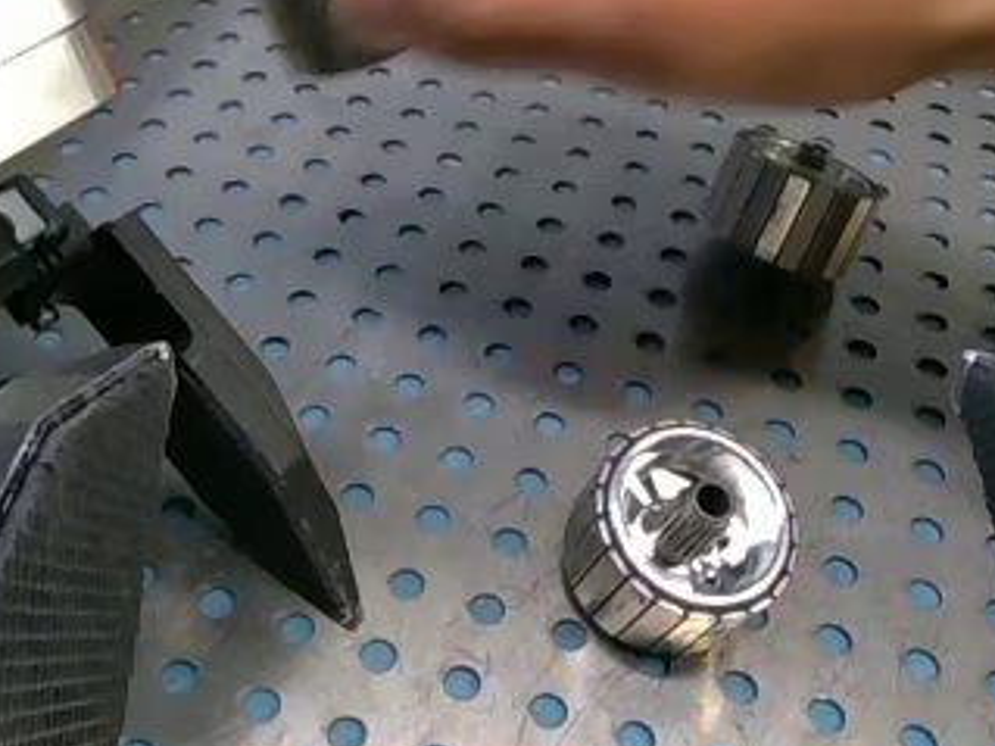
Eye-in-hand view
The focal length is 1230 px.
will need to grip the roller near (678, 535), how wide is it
0.042 metres
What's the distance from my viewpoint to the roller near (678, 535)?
0.203 metres
